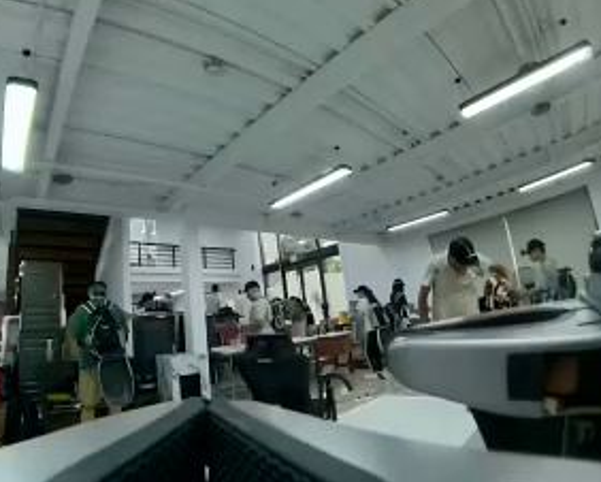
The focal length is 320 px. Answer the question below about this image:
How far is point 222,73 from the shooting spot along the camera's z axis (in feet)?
6.89

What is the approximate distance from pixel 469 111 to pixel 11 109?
3374 mm

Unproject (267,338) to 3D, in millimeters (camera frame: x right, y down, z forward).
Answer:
(-185, 596, 1940)

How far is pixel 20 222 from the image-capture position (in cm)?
297.0

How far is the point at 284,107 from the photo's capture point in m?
2.54

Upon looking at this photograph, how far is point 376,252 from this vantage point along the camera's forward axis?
5902 millimetres

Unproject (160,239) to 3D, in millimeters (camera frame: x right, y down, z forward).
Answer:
(-2187, -20, 4758)

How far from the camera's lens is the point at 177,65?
190.5 centimetres

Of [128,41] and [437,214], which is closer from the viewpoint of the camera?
[128,41]

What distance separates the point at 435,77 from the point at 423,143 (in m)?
1.14

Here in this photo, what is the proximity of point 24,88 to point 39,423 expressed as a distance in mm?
2942

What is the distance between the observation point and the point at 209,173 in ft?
10.83

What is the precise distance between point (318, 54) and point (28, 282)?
3.60 meters

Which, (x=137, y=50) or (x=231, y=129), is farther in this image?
(x=231, y=129)

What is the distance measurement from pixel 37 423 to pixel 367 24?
426.7 cm

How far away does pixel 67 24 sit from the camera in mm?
1286

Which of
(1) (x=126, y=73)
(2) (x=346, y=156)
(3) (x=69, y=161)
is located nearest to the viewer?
(1) (x=126, y=73)

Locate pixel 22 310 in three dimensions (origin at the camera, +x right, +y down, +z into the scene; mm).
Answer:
(-2885, 773, 2515)

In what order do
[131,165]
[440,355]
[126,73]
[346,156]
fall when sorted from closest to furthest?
[440,355] → [126,73] → [131,165] → [346,156]

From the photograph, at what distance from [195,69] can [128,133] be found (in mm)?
945

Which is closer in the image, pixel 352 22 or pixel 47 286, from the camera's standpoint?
pixel 352 22

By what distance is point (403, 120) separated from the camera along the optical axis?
3205mm

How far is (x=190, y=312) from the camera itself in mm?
3786
